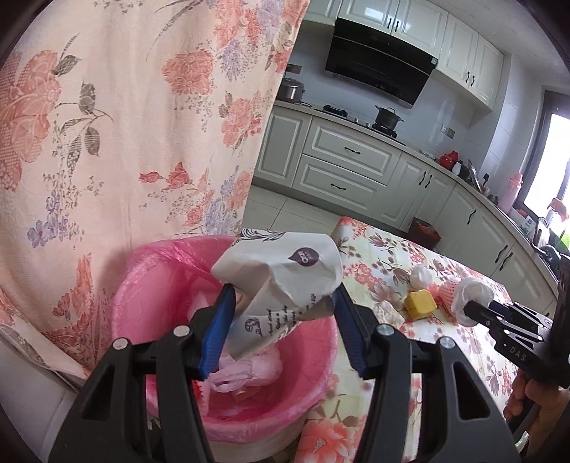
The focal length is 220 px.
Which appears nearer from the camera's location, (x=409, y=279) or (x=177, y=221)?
(x=177, y=221)

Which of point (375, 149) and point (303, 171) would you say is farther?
point (303, 171)

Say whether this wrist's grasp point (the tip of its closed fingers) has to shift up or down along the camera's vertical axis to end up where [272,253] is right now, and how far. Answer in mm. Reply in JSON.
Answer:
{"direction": "up", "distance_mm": 25}

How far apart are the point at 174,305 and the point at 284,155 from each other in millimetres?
1597

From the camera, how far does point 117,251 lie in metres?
0.223

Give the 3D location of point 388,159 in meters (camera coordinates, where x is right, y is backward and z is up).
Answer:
(0.810, -1.497, 0.586)

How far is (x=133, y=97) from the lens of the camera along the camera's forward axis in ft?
0.517

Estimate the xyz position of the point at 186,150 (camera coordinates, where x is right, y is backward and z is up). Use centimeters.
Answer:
(-13.9, -27.8, 12.1)

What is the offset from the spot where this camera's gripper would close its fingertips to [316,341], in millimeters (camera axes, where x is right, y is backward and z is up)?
(39, -103, -91)

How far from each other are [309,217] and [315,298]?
164.6 cm

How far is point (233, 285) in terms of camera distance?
0.367 feet

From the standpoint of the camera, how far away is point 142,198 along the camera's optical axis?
24.4 centimetres

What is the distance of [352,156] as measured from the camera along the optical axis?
1.569 metres

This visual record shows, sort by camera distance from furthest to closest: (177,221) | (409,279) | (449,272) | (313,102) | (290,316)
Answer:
(313,102) > (449,272) > (409,279) > (177,221) > (290,316)

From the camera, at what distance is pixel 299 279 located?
10.4 centimetres

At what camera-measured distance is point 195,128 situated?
267 mm

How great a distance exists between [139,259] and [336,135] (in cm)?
161.4

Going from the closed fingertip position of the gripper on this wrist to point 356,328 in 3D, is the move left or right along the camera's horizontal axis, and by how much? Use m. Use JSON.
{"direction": "right", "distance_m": 0.030}

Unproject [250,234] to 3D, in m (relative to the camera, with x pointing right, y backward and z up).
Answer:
(-0.020, -0.129, 0.000)

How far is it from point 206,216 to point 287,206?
4.459ft

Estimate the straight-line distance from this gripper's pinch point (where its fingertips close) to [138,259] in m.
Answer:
0.184

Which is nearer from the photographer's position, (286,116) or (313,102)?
(286,116)

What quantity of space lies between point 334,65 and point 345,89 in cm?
27.2

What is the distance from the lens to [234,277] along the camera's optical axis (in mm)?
110

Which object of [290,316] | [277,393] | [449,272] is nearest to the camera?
[290,316]

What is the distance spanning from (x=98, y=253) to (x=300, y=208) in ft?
5.476

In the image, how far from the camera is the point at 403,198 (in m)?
1.621
